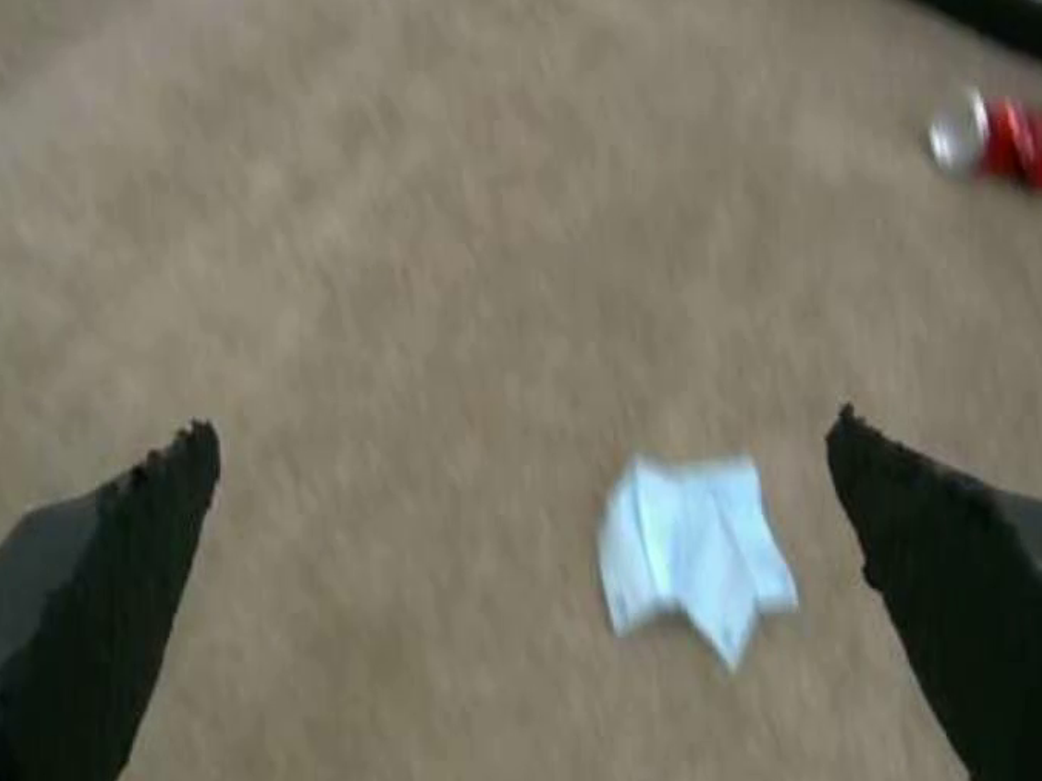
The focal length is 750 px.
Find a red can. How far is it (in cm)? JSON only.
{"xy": [1005, 144], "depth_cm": 73.1}
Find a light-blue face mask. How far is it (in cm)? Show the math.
Pixel: (697, 552)
Edges: (598, 564), (785, 561)
Size in the image = sqrt((785 - 598)^2 + (564 - 561)^2) = 187 px
True size: about 12.3 cm
Depth = focal length * true size / size in the image = 750 * 12.3 / 187 = 49.3 cm
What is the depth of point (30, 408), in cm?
46.3
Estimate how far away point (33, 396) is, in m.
0.467
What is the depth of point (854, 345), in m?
0.603
